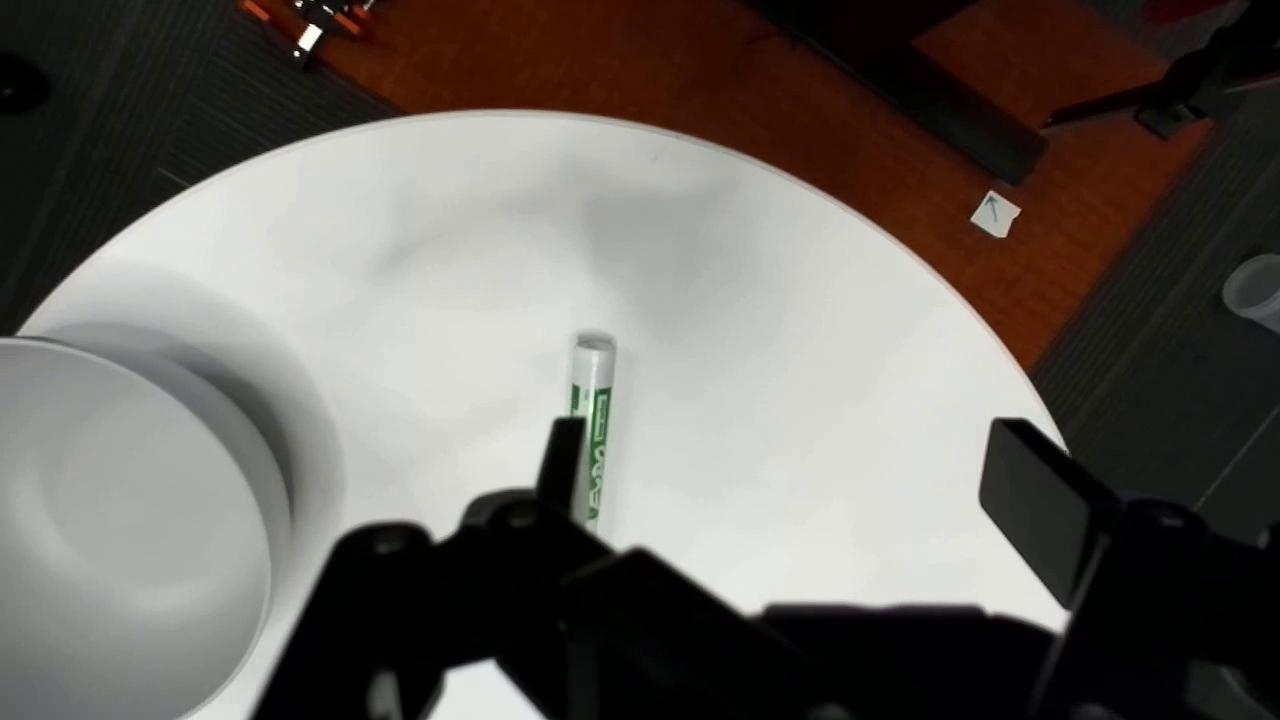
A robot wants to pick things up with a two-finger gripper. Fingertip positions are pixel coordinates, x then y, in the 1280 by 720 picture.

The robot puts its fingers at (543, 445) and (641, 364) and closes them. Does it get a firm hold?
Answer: No

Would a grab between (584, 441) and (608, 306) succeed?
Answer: Yes

